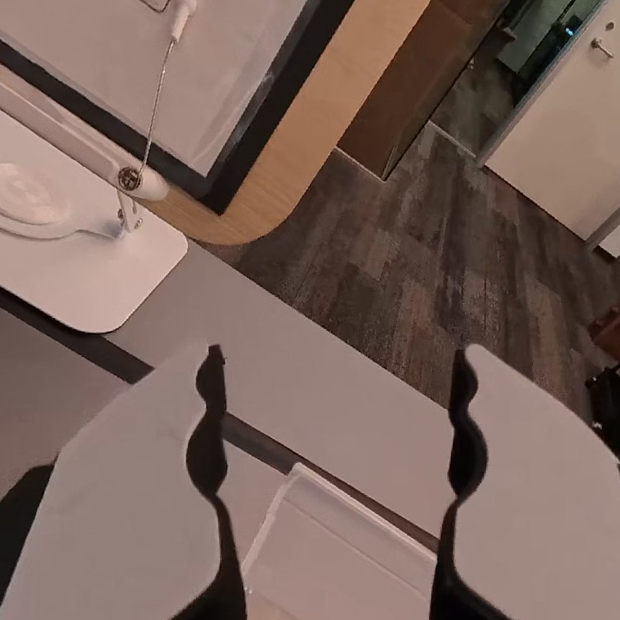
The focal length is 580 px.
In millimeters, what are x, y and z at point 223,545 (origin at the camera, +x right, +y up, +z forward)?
(-11, -32, 76)

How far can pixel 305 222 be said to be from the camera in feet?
7.151

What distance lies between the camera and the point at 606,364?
9.047 ft

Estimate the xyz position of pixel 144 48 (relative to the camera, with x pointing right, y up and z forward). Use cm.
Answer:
(-8.1, 12.9, 31.8)

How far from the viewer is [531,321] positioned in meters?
2.640

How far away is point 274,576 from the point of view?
12.94 inches

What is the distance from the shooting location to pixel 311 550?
0.310m

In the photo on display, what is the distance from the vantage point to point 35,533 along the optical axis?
0.260ft

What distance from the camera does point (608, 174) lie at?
3756 millimetres

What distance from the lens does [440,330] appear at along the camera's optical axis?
2155mm

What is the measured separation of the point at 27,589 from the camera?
71mm

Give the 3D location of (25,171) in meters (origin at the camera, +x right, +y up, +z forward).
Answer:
(-0.215, 0.102, 0.477)
